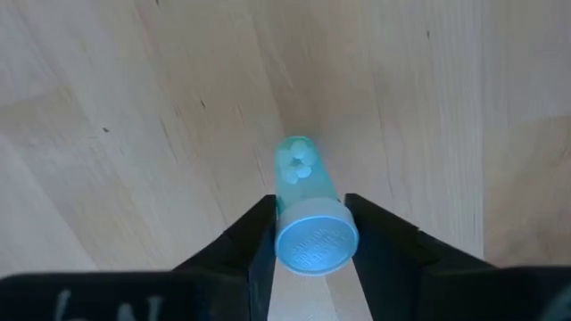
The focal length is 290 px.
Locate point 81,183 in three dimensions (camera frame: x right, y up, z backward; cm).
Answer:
(-11.5, -1.5, -16.2)

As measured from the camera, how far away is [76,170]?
15.9 cm

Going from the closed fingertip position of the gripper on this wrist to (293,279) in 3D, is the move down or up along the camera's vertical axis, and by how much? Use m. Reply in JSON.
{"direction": "down", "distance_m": 0.058}

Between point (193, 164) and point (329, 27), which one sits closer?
point (329, 27)

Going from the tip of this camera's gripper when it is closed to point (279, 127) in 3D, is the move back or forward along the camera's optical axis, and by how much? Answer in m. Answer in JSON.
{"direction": "forward", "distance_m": 0.033}

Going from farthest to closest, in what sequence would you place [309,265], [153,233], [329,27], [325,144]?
[153,233] → [325,144] → [329,27] → [309,265]

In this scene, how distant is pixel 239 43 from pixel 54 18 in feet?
0.277

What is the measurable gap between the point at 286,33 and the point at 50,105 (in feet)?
0.409

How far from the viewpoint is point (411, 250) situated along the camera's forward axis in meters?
0.064

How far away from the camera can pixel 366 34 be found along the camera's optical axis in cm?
12.3

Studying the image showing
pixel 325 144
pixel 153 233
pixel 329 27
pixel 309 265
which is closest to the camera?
pixel 309 265

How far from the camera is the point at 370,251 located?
0.082 meters

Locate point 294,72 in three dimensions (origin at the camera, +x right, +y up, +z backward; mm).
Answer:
(5, 38, -131)

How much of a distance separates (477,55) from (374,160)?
2.49 inches

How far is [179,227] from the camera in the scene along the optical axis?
170 millimetres

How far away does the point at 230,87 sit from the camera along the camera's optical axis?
0.136 meters

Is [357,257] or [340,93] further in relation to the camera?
[340,93]

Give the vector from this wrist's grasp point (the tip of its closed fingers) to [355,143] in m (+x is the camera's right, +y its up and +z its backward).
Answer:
(0.024, 0.025, -0.033)

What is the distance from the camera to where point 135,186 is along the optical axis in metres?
0.161

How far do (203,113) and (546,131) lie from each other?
0.163 m

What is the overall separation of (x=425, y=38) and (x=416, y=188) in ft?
0.239

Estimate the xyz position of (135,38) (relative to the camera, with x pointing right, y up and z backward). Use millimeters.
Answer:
(-68, 54, -130)

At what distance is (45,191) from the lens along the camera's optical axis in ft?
0.546

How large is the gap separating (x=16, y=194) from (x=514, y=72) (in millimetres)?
269

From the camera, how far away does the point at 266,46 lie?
128 millimetres

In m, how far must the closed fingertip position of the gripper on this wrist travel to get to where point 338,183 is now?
0.046
